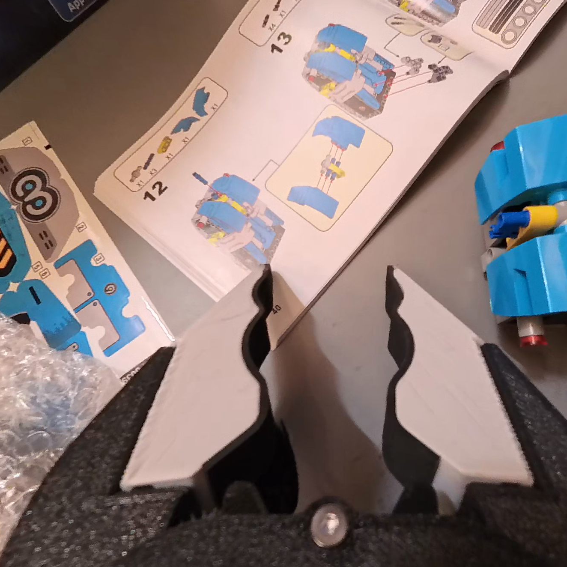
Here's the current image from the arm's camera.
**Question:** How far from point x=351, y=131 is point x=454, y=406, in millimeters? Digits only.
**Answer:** 136

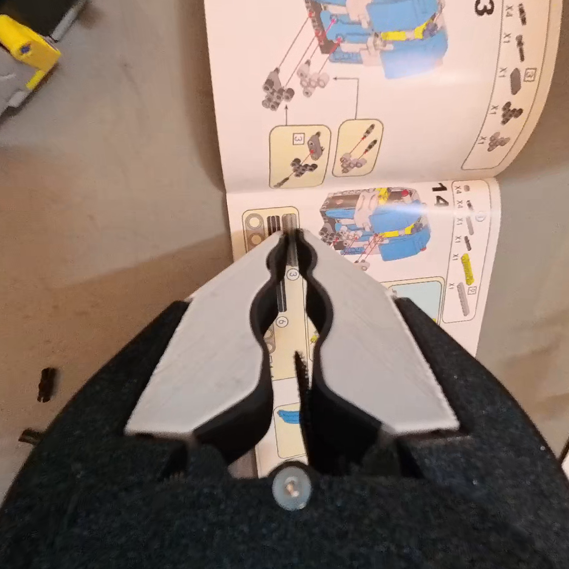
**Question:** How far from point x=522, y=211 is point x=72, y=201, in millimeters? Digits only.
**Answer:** 211

